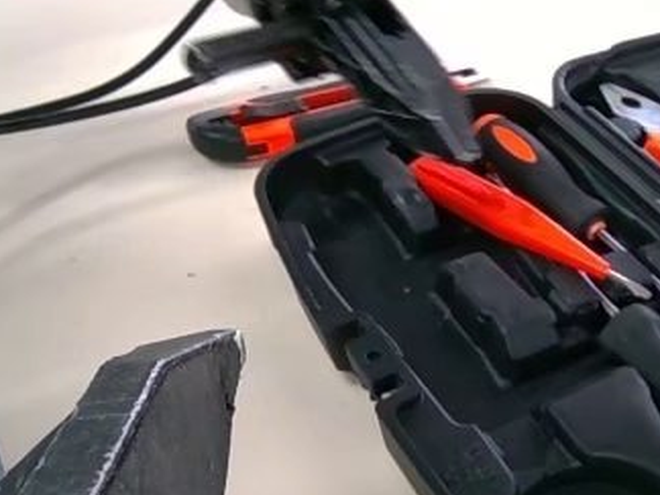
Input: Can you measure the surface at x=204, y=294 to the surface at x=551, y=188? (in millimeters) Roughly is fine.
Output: ~143 millimeters
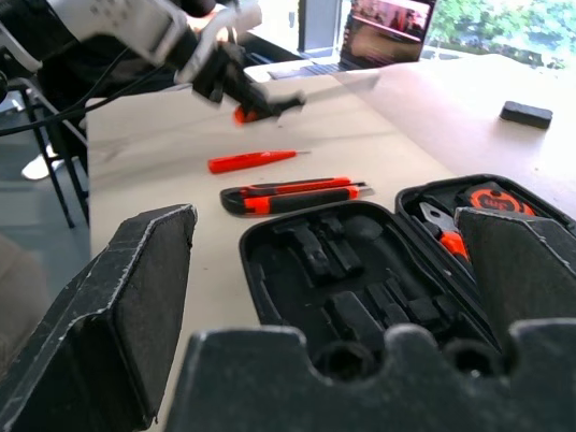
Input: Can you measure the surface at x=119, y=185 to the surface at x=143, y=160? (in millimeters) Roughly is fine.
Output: ~49 millimeters
